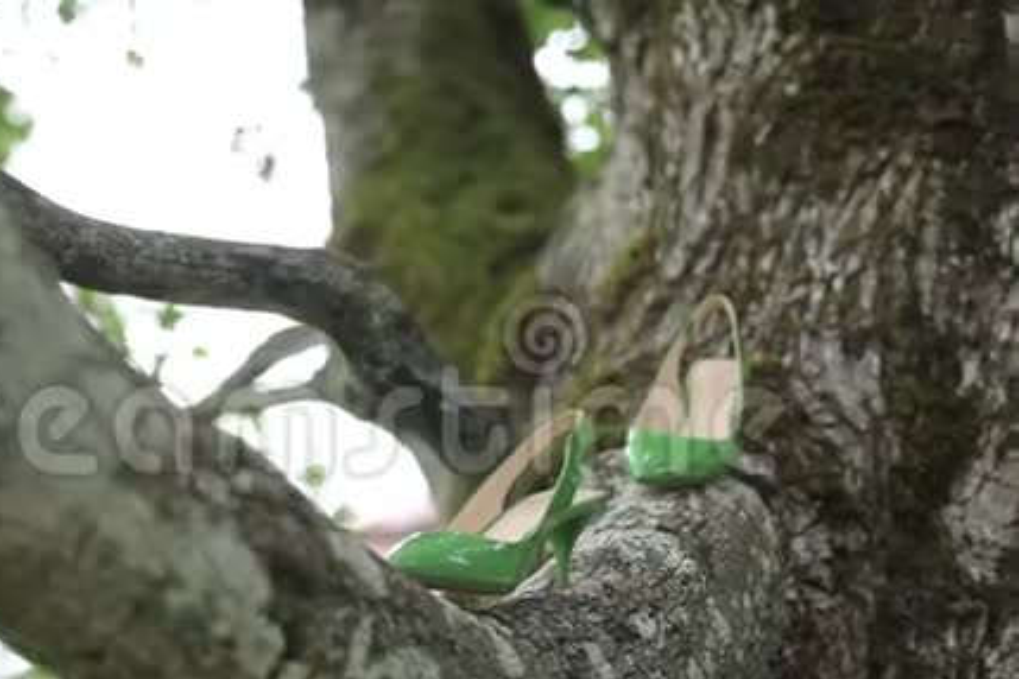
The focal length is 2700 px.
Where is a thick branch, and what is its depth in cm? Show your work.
Location: (286, 293)
Opposite edges: (1, 183), (504, 411)
Size in the image = √((504 − 1)² + (411 − 183)²) = 552 px
True size ≈ 68.2 cm
Distance = focal length × true size / size in the image = 2700 × 68.2 / 552 = 333.6 cm
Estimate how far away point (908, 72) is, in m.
3.311
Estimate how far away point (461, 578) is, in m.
2.929
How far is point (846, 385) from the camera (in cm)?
324.3
